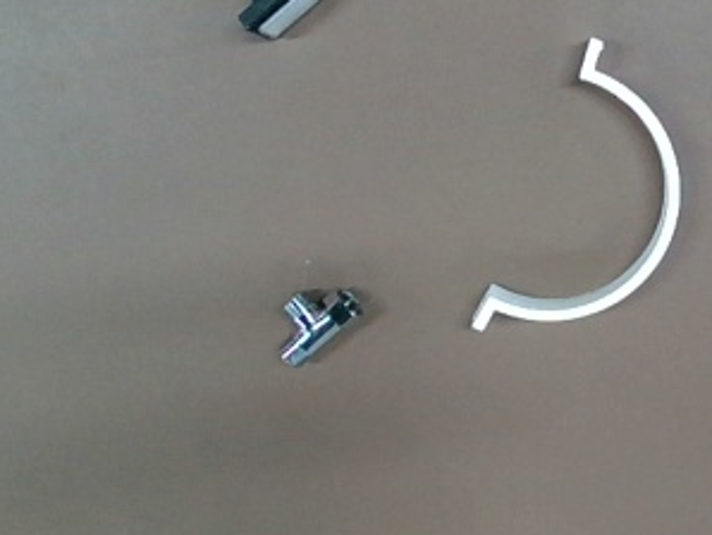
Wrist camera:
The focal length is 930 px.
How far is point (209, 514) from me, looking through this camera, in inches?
26.1 inches

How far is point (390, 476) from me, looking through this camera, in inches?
24.9 inches

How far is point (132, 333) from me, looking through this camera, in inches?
25.5 inches

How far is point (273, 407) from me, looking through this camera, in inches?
25.1 inches

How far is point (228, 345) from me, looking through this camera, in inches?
25.1 inches

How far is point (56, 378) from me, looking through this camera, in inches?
26.2 inches

